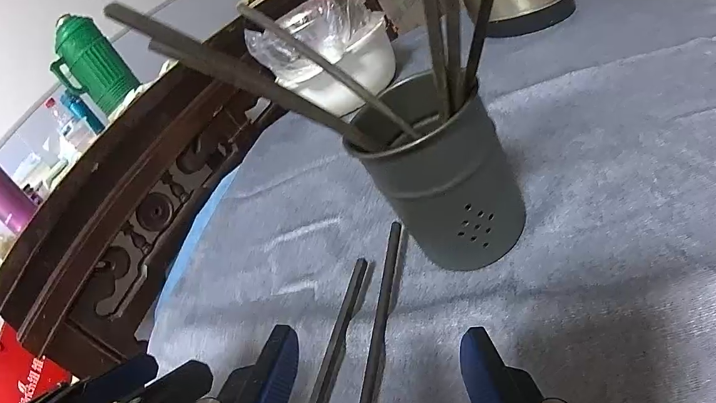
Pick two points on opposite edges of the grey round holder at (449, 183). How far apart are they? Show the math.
Real size ≈ 12.3 cm
Opposite edges: (387, 89), (509, 250)
Size in pixels = sqrt((509 - 387)^2 + (250 - 89)^2) = 202 px
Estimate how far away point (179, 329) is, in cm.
36.0
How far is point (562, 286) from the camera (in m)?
0.190
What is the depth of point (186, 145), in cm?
54.7
